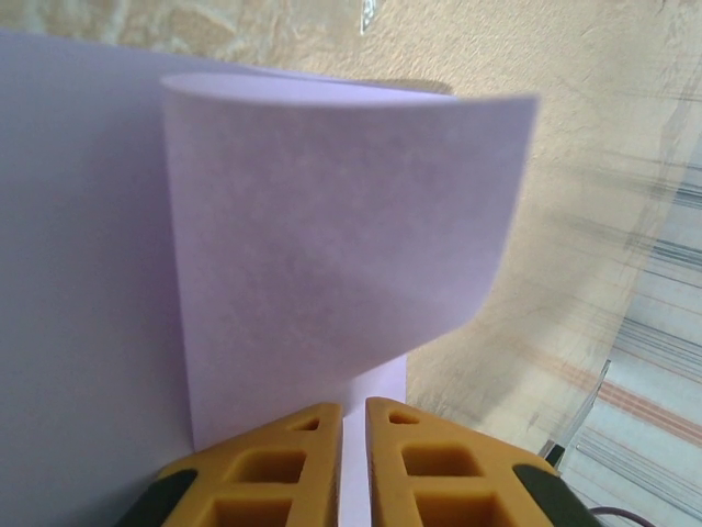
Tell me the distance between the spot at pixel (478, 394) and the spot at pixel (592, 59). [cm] Best guess: 12.9 centimetres.
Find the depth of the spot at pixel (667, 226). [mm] 527 millimetres, roughly.
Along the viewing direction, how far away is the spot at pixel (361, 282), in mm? It's about 79 millimetres away.
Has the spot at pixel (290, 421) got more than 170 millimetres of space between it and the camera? no
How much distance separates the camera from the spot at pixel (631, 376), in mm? The camera is 597 millimetres from the spot at pixel (631, 376).
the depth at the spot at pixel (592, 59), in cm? Close to 13.8 centimetres.
